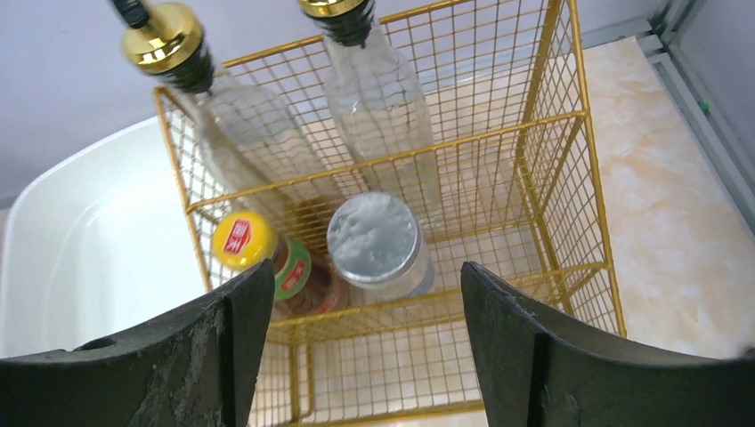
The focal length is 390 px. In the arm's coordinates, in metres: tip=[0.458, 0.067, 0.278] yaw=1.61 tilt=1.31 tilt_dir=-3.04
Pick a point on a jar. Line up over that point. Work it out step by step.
Jar: at (378, 251)
Going straight down, the gripper lands at: (433, 344)
Gap right in the image ≈ -0.012 m
Gap up in the image ≈ 0.033 m
Image right, in the arm's axes = (cos(yaw), sin(yaw)) = (cos(1.61), sin(1.61)) = (-0.039, 0.999)
Image up, in the arm's axes = (-sin(yaw), cos(yaw)) = (-0.999, -0.039)
Move = gap right · image right + gap up · image up = -0.012 · (-0.039, 0.999) + 0.033 · (-0.999, -0.039) = (-0.032, -0.013) m
Goal = tip + move = (0.458, 0.067) + (-0.032, -0.013) = (0.426, 0.054) m
Distance to move = √((-0.032)² + (-0.013)²) = 0.035 m
Lined up to begin with (within 0.02 m)? 0.035 ≥ 0.02, so no
